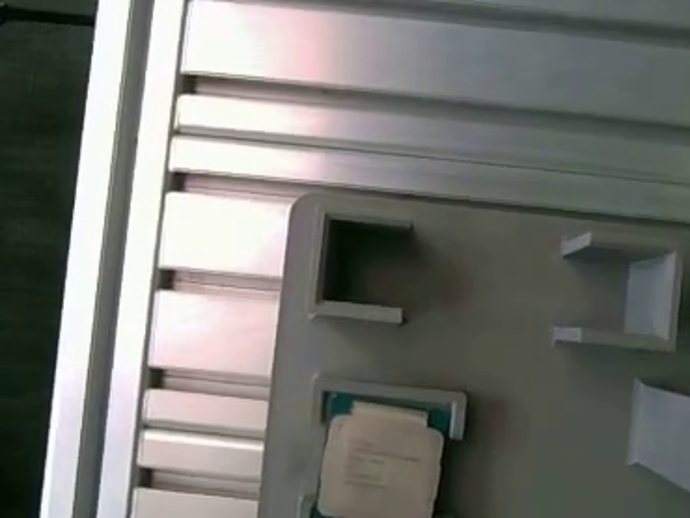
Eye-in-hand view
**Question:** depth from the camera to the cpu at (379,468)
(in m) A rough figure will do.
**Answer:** 0.27

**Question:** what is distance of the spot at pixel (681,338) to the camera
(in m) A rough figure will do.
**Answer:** 0.28

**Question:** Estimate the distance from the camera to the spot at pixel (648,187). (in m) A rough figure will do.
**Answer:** 0.29

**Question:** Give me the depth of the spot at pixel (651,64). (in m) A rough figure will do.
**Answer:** 0.30

